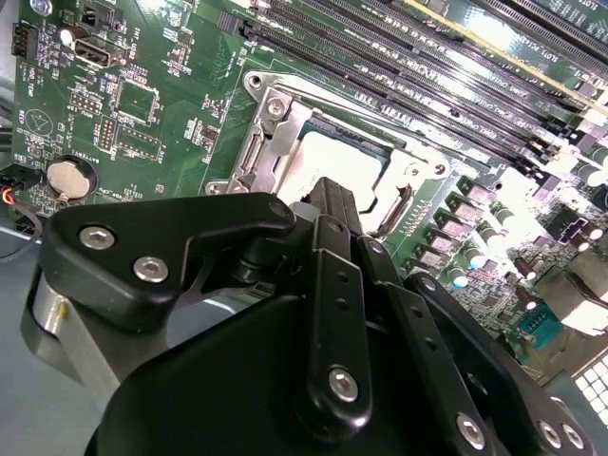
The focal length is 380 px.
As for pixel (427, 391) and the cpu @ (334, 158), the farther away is the cpu @ (334, 158).
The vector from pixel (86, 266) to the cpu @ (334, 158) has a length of one hundred twenty-two millimetres.
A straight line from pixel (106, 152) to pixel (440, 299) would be one hundred sixty-two millimetres long.
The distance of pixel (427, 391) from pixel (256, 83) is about one hundred thirty-eight millimetres.
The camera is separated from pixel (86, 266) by sixty-eight millimetres.
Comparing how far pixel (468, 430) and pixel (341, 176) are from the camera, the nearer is pixel (468, 430).
